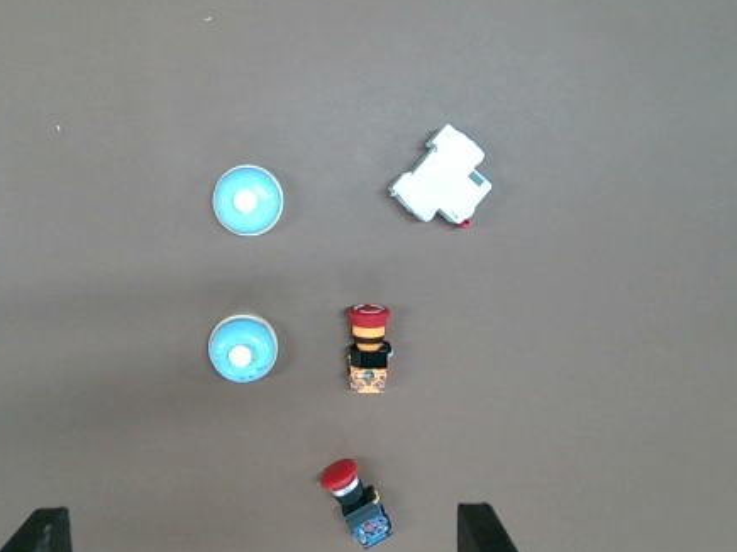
- Judging from the image, how far is the point at (685, 99) from the point at (568, 334)?
A: 9.4 inches
B: 35.8 inches
C: 18.3 inches
- A
- Estimate depth: the point at (568, 334).
A: 48.8 inches
B: 12.8 inches
C: 25.0 inches
- C
- Give the 3D distance separating the point at (666, 319) and the point at (393, 158).
A: 11.8 inches
B: 5.8 inches
C: 24.1 inches
D: 2.8 inches
- A
- Determine the distance from the point at (171, 97) to the point at (522, 434).
A: 10.5 inches
B: 17.9 inches
- B
- Quick one: depth of the point at (685, 99)?
A: 41.0 inches
B: 14.5 inches
C: 24.4 inches
- C
- What is the distance between the camera and the point at (348, 4)?
A: 22.8 inches
B: 9.2 inches
C: 14.5 inches
D: 5.8 inches
- A
- From the camera, how far is the point at (666, 319)?
A: 14.3 inches
B: 25.3 inches
- B
